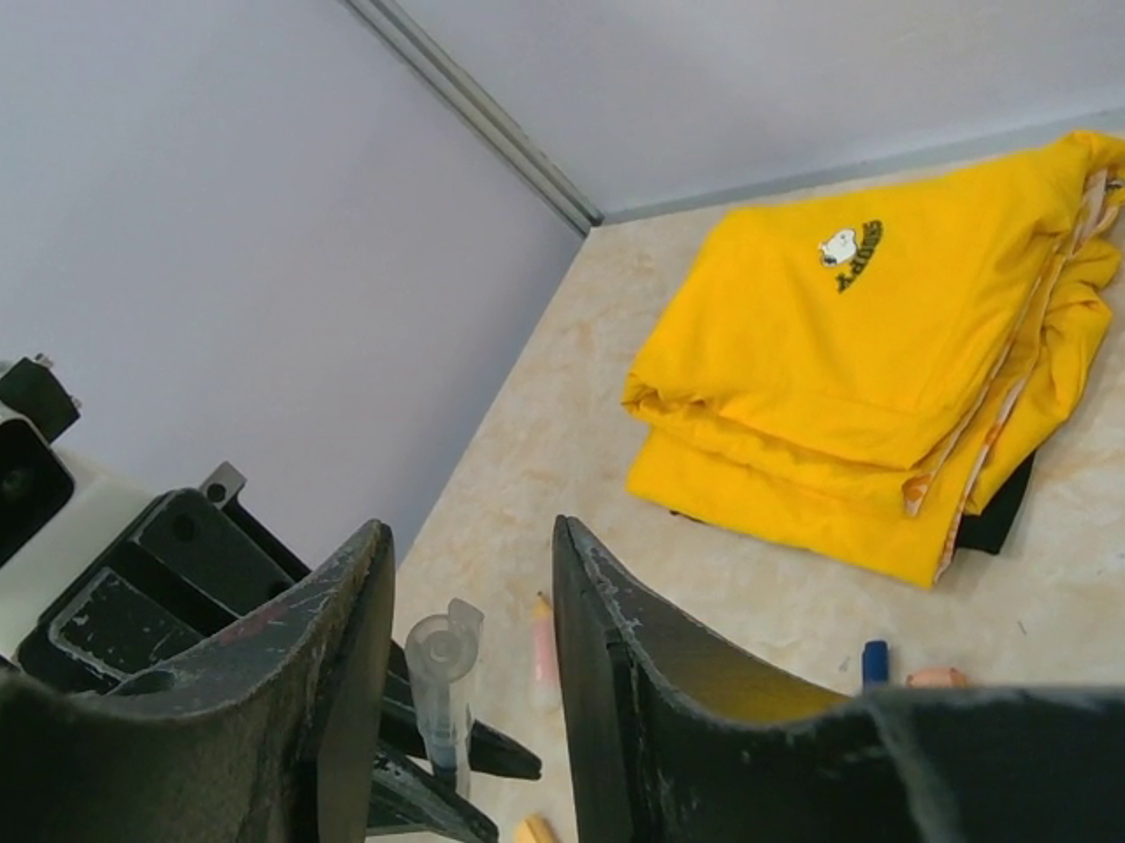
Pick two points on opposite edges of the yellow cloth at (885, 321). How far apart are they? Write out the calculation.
Real size ≈ 27.5 cm
Opposite edges: (695, 265), (1081, 380)
Size in the image = √((1081 − 695)² + (380 − 265)²) = 403 px
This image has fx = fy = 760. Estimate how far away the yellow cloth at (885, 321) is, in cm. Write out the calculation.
Distance from the camera = focal length × real size ÷ size in the image = 760 × 27.5 ÷ 403 = 51.9 cm
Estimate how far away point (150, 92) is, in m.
0.716
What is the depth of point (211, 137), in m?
0.748
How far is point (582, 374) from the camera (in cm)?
78.0
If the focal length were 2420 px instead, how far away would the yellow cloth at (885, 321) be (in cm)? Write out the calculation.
Distance from the camera = focal length × real size ÷ size in the image = 2420 × 27.5 ÷ 403 = 165.1 cm
